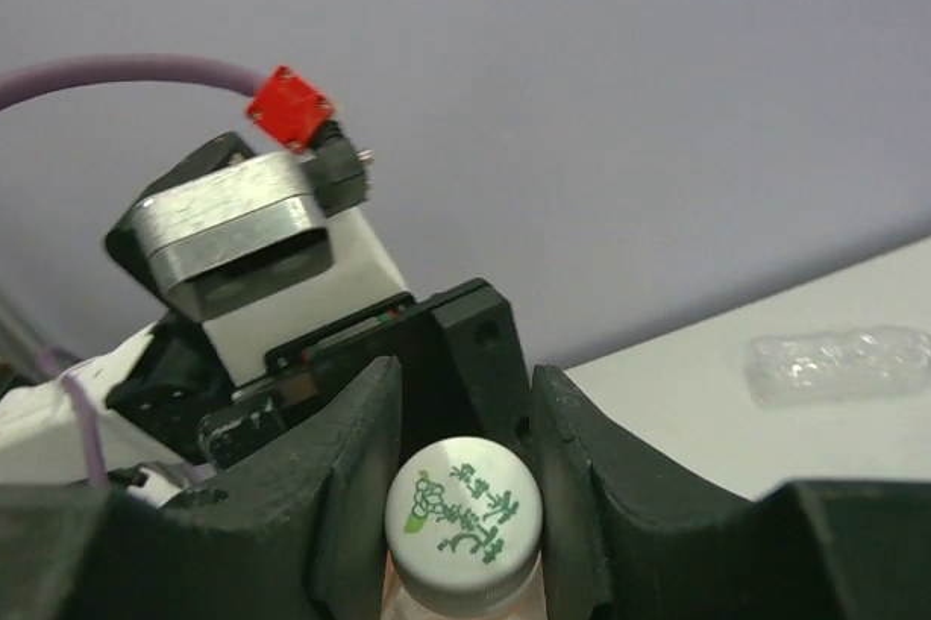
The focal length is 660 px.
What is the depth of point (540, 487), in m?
0.128
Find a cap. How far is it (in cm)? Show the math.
Location: (463, 501)
Edge pixels: (463, 437), (463, 617)
Size in pixels = 617 − 437 = 180 px
Physical size ≈ 3.2 cm
Distance = focal length × physical size ÷ size in pixels = 660 × 3.2 ÷ 180 = 11.7 cm
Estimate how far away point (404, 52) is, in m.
0.542
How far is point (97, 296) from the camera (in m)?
0.611
